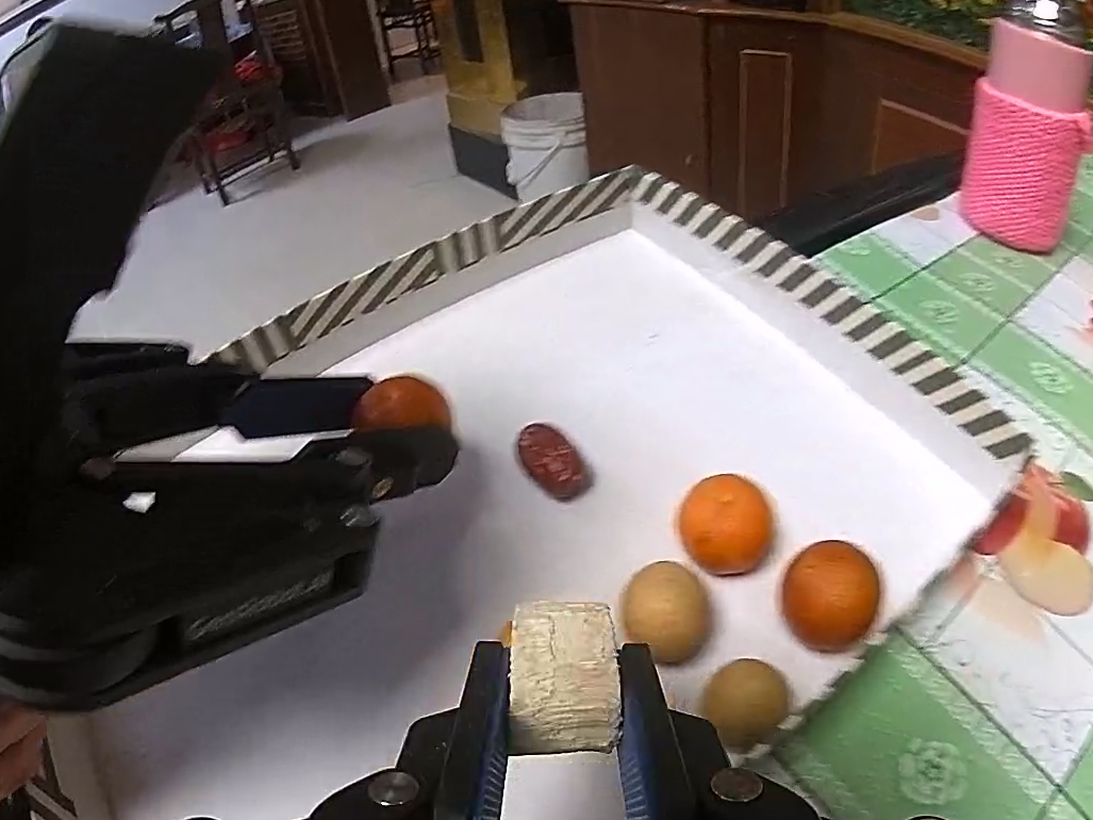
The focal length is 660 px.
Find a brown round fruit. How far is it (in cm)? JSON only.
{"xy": [832, 589], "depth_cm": 16.6}
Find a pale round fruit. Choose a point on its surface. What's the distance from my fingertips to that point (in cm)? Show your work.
Where the fingertips would meet: at (562, 674), depth: about 12.9 cm
Pale round fruit: at (666, 608), depth: about 17.3 cm
Forward = object depth - fingertip depth = 17.3 - 12.9 = 4.4 cm
Right of the fingertips: about 2.9 cm
Down from the fingertips: about -0.6 cm
Total distance = sqrt(forward^2 + right^2 + down^2) = sqrt(4.4^2 + 2.9^2 + (-0.6)^2) = 5.3 cm
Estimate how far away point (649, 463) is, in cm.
22.8
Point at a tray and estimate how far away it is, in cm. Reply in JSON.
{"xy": [619, 310], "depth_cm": 27.8}
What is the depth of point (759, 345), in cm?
26.0
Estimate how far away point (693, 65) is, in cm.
113.7
